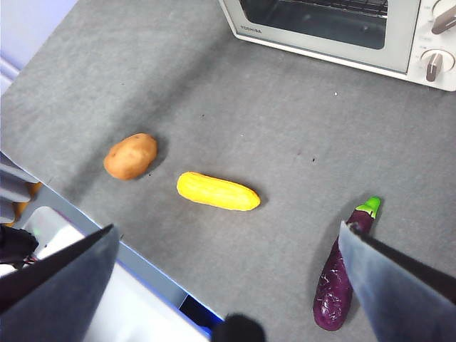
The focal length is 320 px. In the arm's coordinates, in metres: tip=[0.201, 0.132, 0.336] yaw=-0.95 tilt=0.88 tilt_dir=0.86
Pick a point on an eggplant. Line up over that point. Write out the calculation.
Eggplant: at (340, 277)
Going straight down, the gripper lands at: (304, 308)
Offset right in the image ≈ 0.047 m
Offset up in the image ≈ 0.030 m
Image right, in the arm's axes = (cos(yaw), sin(yaw)) = (cos(-0.95), sin(-0.95)) = (0.582, -0.813)
Image up, in the arm's axes = (-sin(yaw), cos(yaw)) = (0.813, 0.582)
Move = offset right × image right + offset up × image up = 0.047 × (0.582, -0.813) + 0.030 × (0.813, 0.582) = (0.052, -0.021) m
New position = tip + move = (0.201, 0.132) + (0.052, -0.021) = (0.253, 0.111) m
Distance to move = √(0.052² + (-0.021)²) = 0.056 m
Lined up before moving (within 0.02 m)? 0.056 ≥ 0.02, so no
